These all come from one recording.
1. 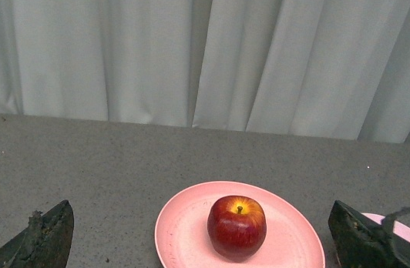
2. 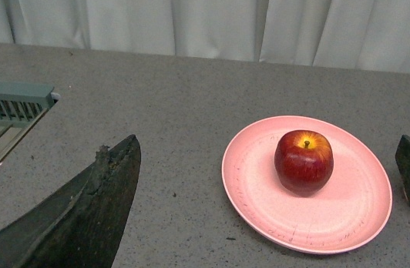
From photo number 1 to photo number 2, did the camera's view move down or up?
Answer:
down
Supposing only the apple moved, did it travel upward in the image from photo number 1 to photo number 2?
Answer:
yes
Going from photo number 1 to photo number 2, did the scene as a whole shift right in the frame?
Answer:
yes
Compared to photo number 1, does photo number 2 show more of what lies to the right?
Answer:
no
